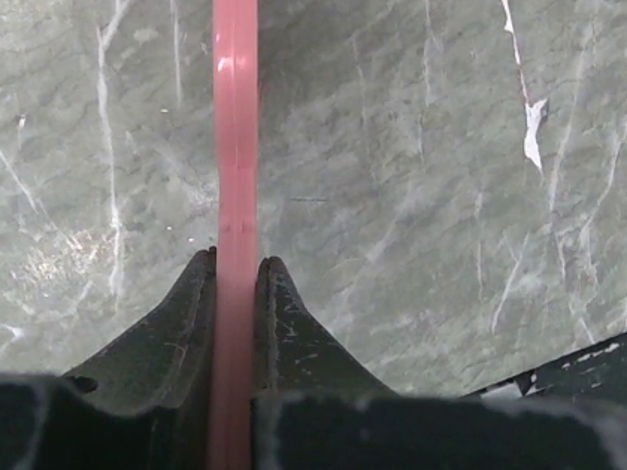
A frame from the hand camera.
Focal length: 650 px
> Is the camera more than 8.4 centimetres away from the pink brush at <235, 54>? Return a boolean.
True
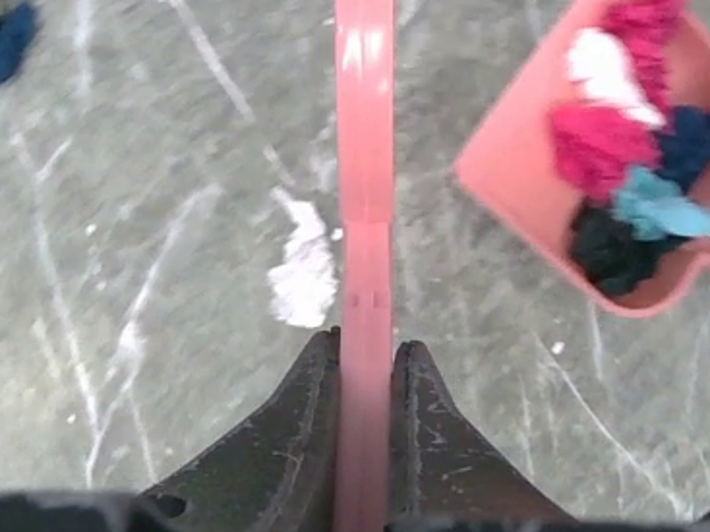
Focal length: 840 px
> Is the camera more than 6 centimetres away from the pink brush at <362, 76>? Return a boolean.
True
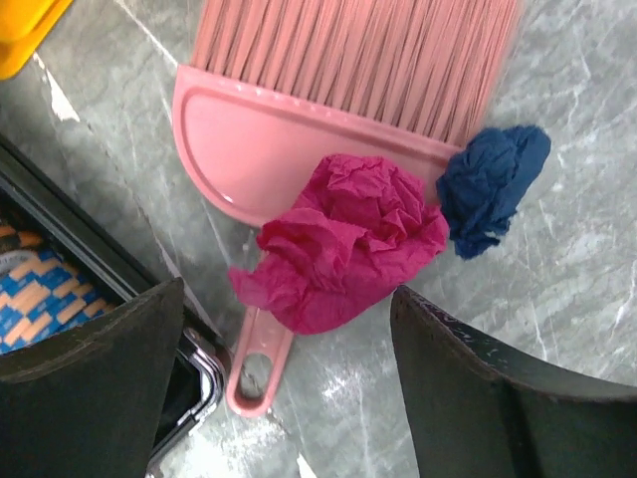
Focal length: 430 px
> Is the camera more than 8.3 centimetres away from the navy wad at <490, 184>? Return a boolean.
True
